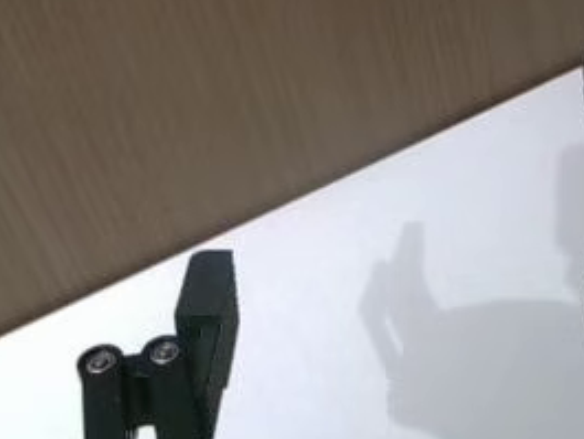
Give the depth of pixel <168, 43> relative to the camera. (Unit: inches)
14.3 inches.
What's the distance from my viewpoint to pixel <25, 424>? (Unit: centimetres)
35.3 centimetres.
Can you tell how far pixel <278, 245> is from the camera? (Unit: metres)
0.400 metres.
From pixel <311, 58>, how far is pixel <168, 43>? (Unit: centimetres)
6.7 centimetres.
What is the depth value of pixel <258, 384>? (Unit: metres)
0.335 metres.
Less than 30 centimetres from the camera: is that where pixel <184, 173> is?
No.
